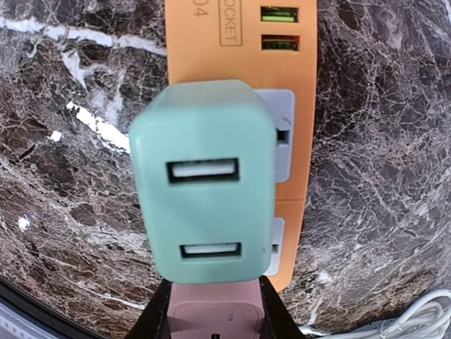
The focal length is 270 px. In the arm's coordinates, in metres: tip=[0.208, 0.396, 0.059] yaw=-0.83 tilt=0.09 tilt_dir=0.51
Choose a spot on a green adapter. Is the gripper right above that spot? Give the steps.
Green adapter: at (202, 141)
Where the gripper would land: (214, 218)
Gap right in the image ≈ -0.002 m
Gap up in the image ≈ 0.068 m
Image right, in the arm's axes = (cos(yaw), sin(yaw)) = (cos(-0.83), sin(-0.83)) = (0.675, -0.738)
Image up, in the arm's axes = (-sin(yaw), cos(yaw)) = (0.738, 0.675)
Move = gap right · image right + gap up · image up = -0.002 · (0.675, -0.738) + 0.068 · (0.738, 0.675) = (0.049, 0.047) m
Goal = tip + move = (0.208, 0.396) + (0.049, 0.047) = (0.257, 0.443) m
Distance to move = √(0.049² + 0.047²) = 0.068 m
Lined up (within 0.02 m)? 0.068 ≥ 0.02, so no
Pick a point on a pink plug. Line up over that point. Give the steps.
Pink plug: at (227, 311)
Where the gripper would land: (214, 218)
Gap right in the image ≈ 0.003 m
Gap up in the image ≈ 0.018 m, after correcting for the viewing angle (in raw pixels, the point is below the landing spot)
Image right, in the arm's axes = (cos(yaw), sin(yaw)) = (cos(-0.83), sin(-0.83)) = (0.675, -0.738)
Image up, in the arm's axes = (-sin(yaw), cos(yaw)) = (0.738, 0.675)
Move = gap right · image right + gap up · image up = 0.003 · (0.675, -0.738) + 0.018 · (0.738, 0.675) = (0.015, 0.010) m
Goal = tip + move = (0.208, 0.396) + (0.015, 0.010) = (0.223, 0.406) m
Distance to move = √(0.015² + 0.010²) = 0.018 m
Lined up before the move (within 0.02 m)? 0.018 < 0.02, so yes
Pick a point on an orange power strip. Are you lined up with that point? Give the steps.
Orange power strip: at (241, 19)
Where the gripper would land: (214, 218)
Gap right in the image ≈ 0.009 m
Gap up in the image ≈ 0.093 m
Image right, in the arm's axes = (cos(yaw), sin(yaw)) = (cos(-0.83), sin(-0.83)) = (0.675, -0.738)
Image up, in the arm's axes = (-sin(yaw), cos(yaw)) = (0.738, 0.675)
Move = gap right · image right + gap up · image up = 0.009 · (0.675, -0.738) + 0.093 · (0.738, 0.675) = (0.075, 0.056) m
Goal = tip + move = (0.208, 0.396) + (0.075, 0.056) = (0.283, 0.452) m
Distance to move = √(0.075² + 0.056²) = 0.094 m
Lined up (within 0.02 m)? 0.094 ≥ 0.02, so no
